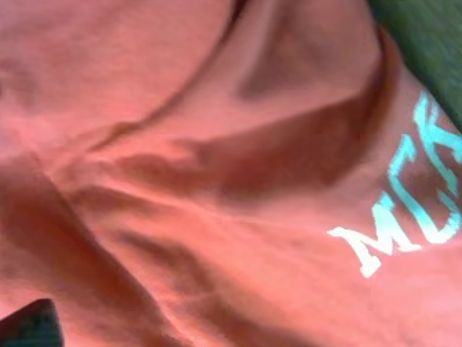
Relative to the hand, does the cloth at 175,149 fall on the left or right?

left

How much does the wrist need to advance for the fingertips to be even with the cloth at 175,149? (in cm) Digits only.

7.2

